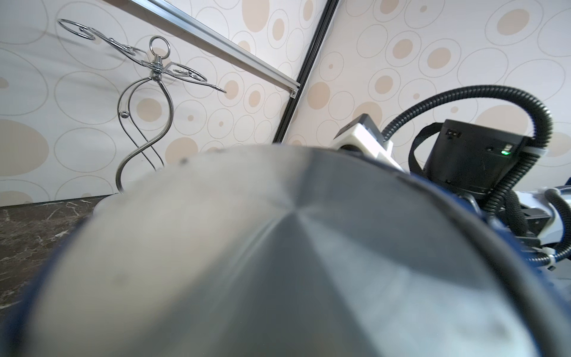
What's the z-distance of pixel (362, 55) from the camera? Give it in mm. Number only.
727

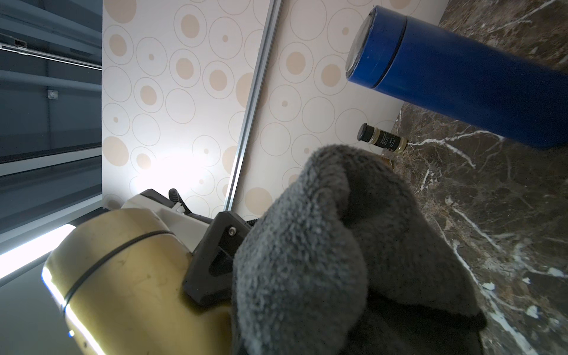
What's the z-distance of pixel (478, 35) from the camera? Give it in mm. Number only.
349

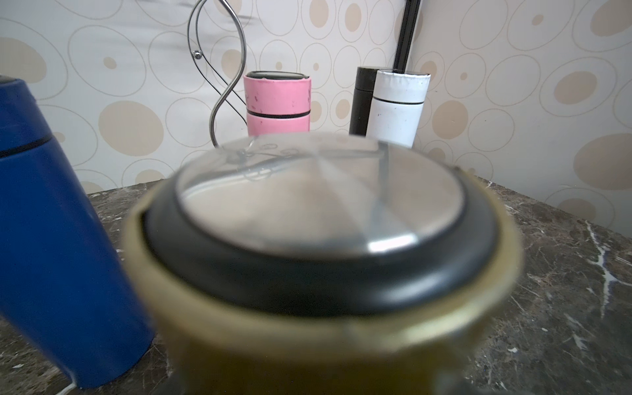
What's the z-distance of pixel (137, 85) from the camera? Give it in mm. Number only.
429

